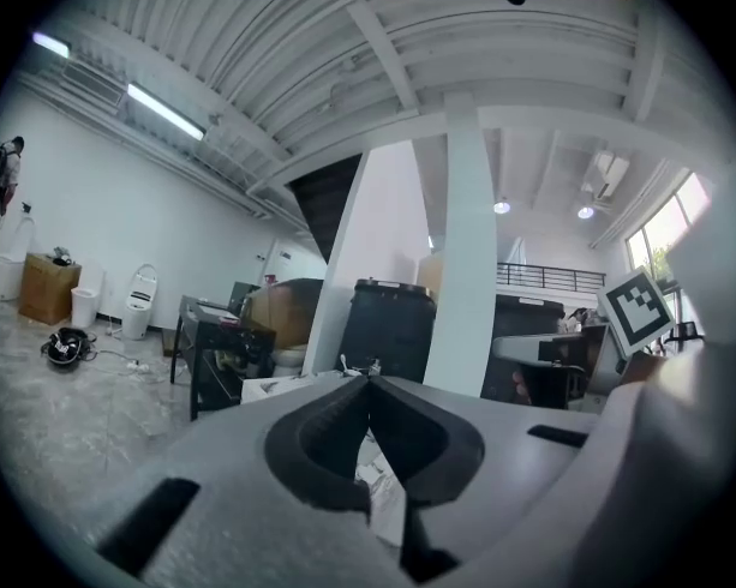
Given 200 centimetres, is the spot at <294, 343> nearer the camera than that?
Yes.
Estimate the camera's range to the spot at <375, 300>. No need to be exact. Write numbers in words.
One hundred thirteen centimetres.
Relative to the camera, is the spot at <422, 287> farther off than the spot at <277, 209>?
No.
Give an estimate of the distance between the spot at <294, 343> and the spot at <361, 132>. No need to be exact. Write numbers in words.
One hundred ninety-seven centimetres.
